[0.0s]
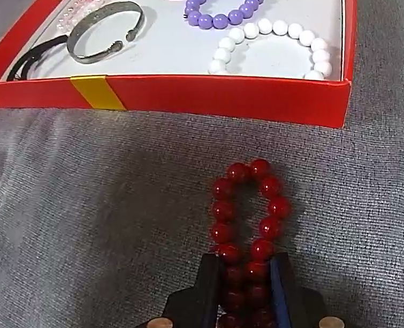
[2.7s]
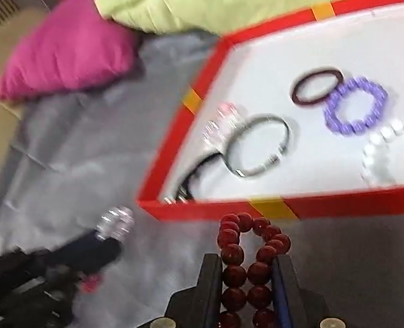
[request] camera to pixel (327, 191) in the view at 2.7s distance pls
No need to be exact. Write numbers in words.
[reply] twenty-one centimetres
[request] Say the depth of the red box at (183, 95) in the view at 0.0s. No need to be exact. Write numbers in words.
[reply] sixteen centimetres
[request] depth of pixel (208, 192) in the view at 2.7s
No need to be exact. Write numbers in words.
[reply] twenty-eight centimetres
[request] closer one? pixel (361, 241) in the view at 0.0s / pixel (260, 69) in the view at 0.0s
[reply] pixel (361, 241) in the view at 0.0s
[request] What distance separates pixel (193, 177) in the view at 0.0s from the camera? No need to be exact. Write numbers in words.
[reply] fifteen centimetres
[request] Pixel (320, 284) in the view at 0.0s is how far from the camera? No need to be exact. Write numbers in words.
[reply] eleven centimetres
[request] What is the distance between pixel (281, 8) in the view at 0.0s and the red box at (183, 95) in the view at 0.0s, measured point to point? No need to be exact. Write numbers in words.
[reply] ten centimetres
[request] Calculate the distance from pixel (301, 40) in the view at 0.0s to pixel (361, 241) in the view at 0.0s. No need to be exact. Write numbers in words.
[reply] twelve centimetres
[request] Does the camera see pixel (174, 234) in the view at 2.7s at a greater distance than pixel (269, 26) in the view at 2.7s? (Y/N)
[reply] N
